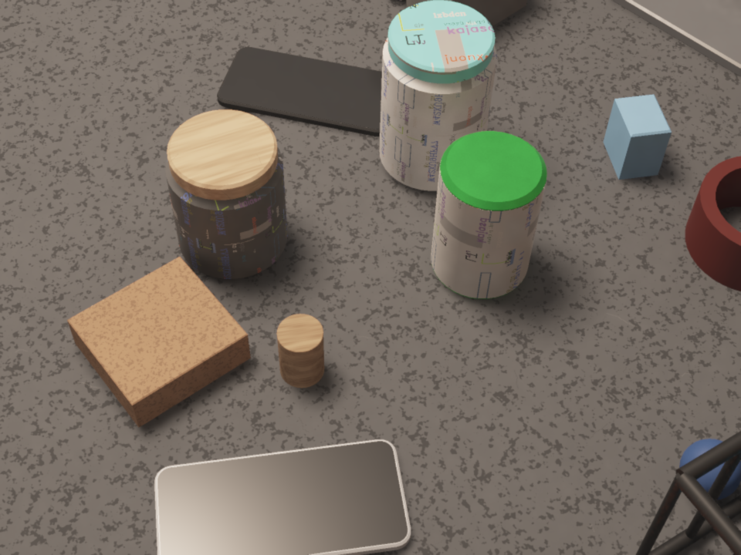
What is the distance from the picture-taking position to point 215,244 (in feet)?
2.664

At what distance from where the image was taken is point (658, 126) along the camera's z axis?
0.883m

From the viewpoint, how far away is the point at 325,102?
3.133 ft

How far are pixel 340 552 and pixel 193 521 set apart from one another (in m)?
0.097

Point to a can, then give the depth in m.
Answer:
[486,213], 0.762 m

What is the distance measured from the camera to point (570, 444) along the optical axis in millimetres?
772

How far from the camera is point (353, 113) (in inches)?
37.32

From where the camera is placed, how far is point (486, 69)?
2.713 feet

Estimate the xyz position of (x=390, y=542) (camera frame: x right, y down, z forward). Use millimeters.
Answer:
(13, 169, 718)

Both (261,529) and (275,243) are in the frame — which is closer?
(261,529)

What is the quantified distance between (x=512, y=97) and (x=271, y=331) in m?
0.315

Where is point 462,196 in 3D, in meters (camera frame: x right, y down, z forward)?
(0.062, -0.055, 0.762)

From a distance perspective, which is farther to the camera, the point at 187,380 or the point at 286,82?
the point at 286,82

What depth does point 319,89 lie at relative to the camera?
0.964 metres

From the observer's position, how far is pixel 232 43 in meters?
1.010

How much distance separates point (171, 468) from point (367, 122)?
1.139ft

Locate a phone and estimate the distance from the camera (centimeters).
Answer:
[285,503], 73.2 centimeters

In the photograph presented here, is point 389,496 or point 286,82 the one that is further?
point 286,82

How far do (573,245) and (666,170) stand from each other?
0.384 feet
